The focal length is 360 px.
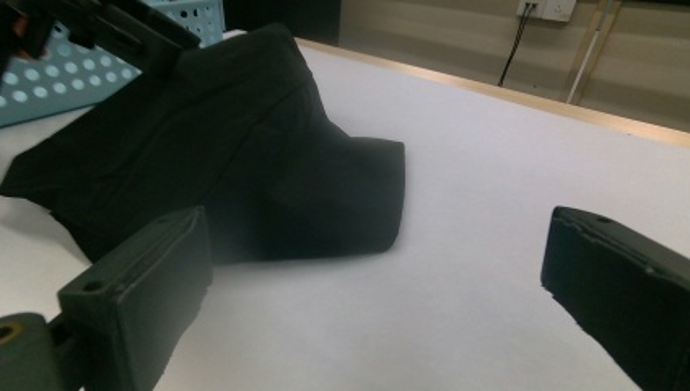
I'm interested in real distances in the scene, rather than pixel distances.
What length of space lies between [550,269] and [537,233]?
0.482ft

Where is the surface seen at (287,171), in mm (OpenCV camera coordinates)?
(-36, -14, 222)

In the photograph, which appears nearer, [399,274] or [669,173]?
[399,274]

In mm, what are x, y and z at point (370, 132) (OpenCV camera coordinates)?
(23, -56, 318)

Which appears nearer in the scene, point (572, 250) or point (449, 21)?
point (572, 250)

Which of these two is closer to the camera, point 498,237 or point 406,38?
point 498,237

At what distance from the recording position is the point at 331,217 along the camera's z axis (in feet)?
0.691

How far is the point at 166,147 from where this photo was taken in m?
0.207

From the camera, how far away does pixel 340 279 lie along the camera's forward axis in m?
0.185

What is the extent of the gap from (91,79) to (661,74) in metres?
1.490

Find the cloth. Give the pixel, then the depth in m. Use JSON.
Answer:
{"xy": [244, 147], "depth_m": 0.207}

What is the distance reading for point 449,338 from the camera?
16.0 cm

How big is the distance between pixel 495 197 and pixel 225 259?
18.1cm

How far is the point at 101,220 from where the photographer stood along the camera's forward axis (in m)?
0.200

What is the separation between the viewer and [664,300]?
6.0 cm

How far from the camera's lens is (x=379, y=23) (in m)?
1.585

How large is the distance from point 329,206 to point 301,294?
0.059 m

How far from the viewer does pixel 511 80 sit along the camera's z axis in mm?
1375
